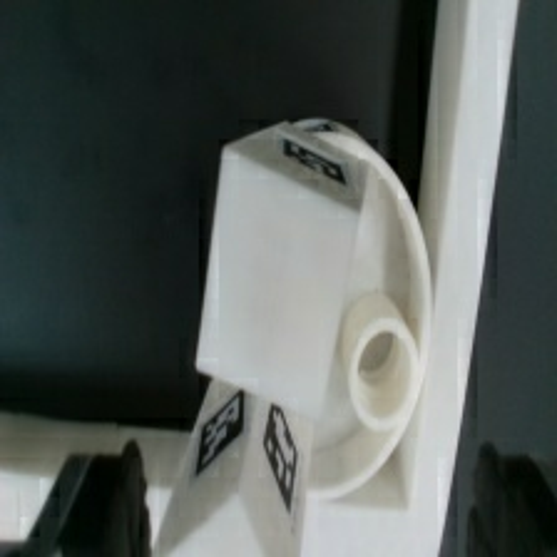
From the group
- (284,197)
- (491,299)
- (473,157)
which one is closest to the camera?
(284,197)

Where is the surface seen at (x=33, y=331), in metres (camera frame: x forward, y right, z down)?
(0.202, -0.127, 0.017)

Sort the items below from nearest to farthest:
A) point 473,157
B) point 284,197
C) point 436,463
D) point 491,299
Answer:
point 284,197
point 473,157
point 436,463
point 491,299

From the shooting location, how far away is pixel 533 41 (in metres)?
0.192

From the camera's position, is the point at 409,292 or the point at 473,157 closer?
the point at 473,157

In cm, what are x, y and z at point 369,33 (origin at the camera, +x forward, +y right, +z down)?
(18.7, 4.1, -6.4)

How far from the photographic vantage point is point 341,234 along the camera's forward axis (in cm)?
9.8

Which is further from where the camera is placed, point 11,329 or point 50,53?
point 11,329

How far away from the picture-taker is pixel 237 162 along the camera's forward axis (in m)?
0.094

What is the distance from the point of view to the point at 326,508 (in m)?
0.194

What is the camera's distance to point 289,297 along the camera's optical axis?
0.101 meters

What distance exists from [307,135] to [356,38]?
5.4cm

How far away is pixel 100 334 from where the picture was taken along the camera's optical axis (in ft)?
0.669

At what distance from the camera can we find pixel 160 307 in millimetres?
203

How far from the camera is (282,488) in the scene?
14.4 cm

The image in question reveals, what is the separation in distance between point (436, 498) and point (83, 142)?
0.198m

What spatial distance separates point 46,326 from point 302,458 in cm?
13.7

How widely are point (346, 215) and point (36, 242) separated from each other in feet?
0.553

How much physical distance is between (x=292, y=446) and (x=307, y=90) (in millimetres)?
95

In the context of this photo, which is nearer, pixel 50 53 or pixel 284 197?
pixel 284 197

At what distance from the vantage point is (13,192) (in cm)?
19.0

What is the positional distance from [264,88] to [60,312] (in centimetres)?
12.2

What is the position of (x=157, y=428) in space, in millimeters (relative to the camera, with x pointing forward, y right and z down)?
(215, -68, 47)
